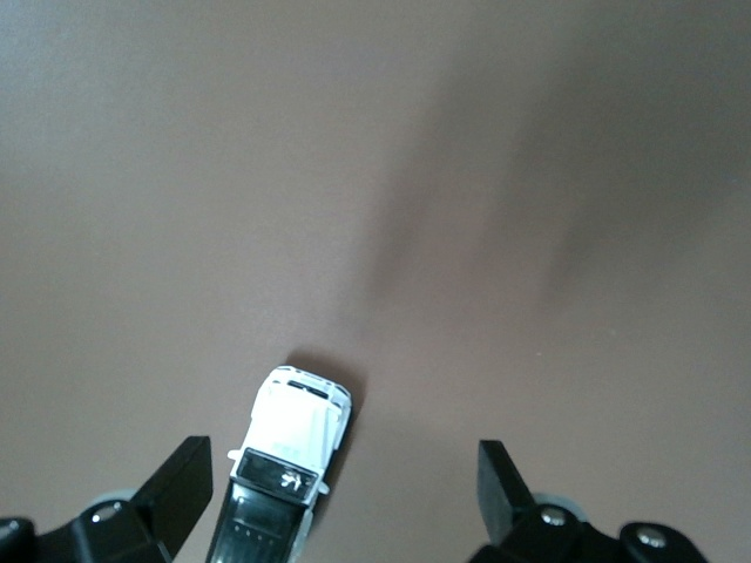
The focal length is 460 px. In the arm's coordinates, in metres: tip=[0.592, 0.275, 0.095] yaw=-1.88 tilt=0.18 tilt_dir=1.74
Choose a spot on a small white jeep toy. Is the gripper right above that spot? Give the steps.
Small white jeep toy: pixel (300, 409)
Spot straight below the gripper: (386, 350)
Error right in the image ≈ -0.042 m
Error up in the image ≈ -0.024 m
Image right, in the arm's axes = (cos(yaw), sin(yaw)) = (cos(-1.88), sin(-1.88)) = (-0.304, -0.953)
Image up, in the arm's axes = (-sin(yaw), cos(yaw)) = (0.953, -0.304)
Move = error right · image right + error up · image up = -0.042 · (-0.304, -0.953) + (-0.024) · (0.953, -0.304) = (-0.010, 0.047) m
New position = tip + move = (0.592, 0.275) + (-0.010, 0.047) = (0.582, 0.322) m
Length of the move = √((-0.010)² + 0.047²) = 0.048 m
Lined up (within 0.02 m)? 0.048 ≥ 0.02, so no
